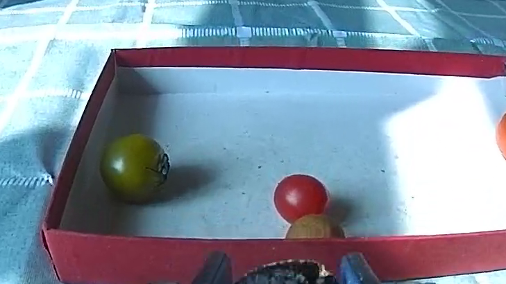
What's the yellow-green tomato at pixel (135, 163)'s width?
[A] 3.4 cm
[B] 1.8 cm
A
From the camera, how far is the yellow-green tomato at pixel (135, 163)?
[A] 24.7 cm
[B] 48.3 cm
A
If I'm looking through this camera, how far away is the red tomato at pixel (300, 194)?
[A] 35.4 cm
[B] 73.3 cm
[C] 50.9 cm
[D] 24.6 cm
D
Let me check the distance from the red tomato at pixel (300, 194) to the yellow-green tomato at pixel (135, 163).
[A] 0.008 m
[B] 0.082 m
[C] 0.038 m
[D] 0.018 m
B
